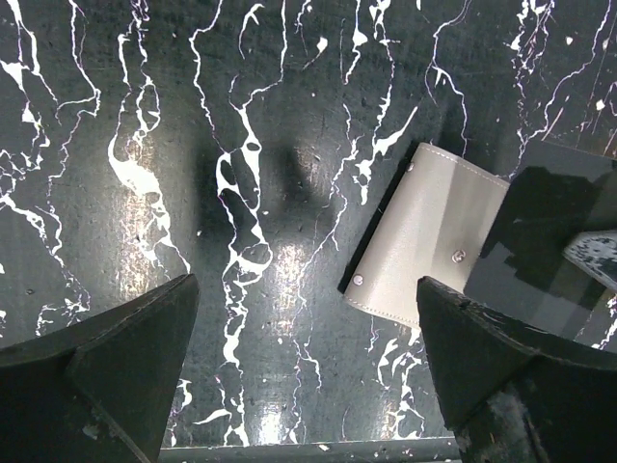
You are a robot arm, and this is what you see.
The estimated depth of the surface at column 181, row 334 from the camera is 13.0 cm.
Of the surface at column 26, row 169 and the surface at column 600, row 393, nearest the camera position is the surface at column 600, row 393.
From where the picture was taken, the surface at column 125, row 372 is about 9.1 cm away.
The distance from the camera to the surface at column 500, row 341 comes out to 8.4 cm.
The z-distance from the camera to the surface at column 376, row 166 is 22.3 cm.
